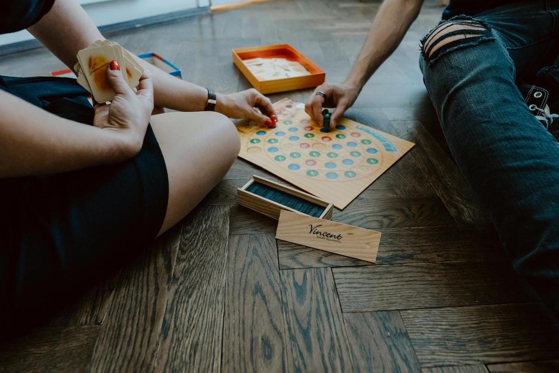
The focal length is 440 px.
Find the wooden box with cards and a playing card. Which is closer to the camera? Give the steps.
Wooden box with cards: pixel (277, 69), depth ~ 115.7 cm
Playing card: pixel (99, 70), depth ~ 61.4 cm
Compare the depths: 61.4 < 115.7
Answer: playing card
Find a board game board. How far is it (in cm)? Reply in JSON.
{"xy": [320, 152], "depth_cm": 83.0}
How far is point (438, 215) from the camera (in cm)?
70.4
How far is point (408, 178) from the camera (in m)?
0.783
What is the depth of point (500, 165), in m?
0.607
